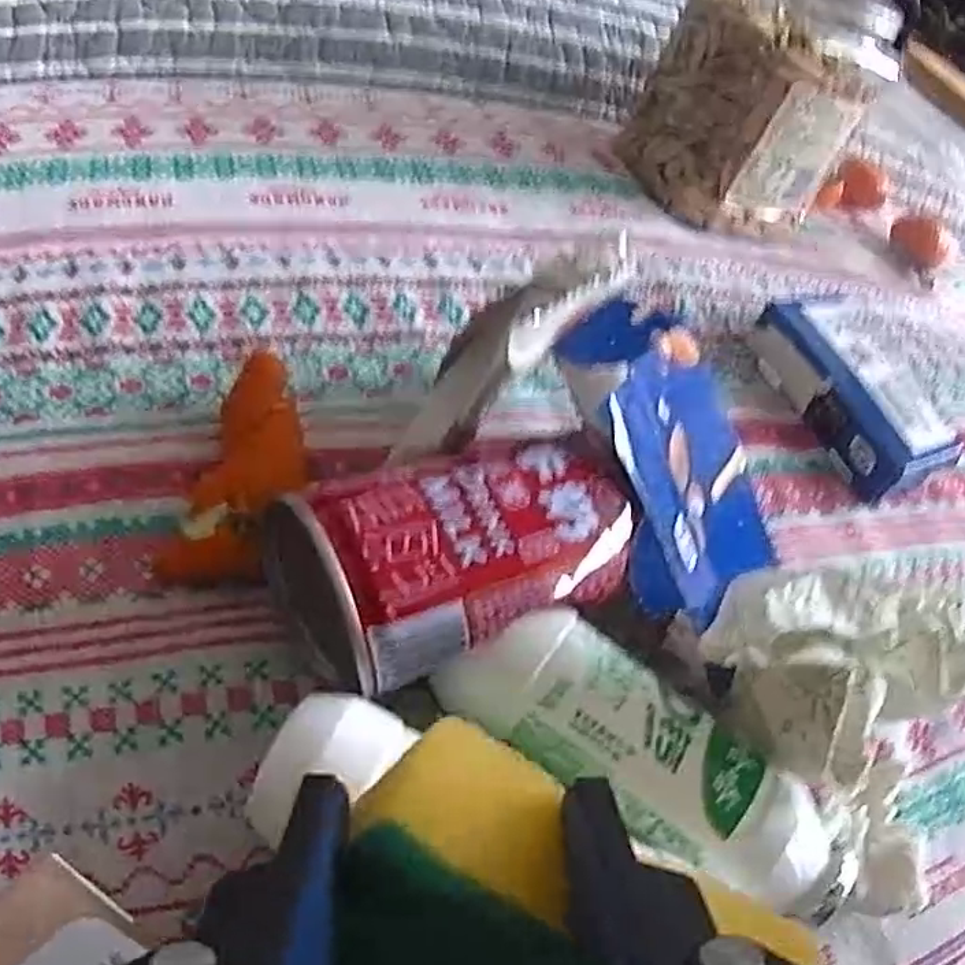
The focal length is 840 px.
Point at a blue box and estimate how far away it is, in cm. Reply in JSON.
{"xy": [865, 408], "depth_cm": 29.1}
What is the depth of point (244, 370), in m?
0.228
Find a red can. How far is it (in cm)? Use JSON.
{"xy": [416, 563], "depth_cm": 16.9}
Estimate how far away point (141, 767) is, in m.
0.179
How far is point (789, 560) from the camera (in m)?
0.266
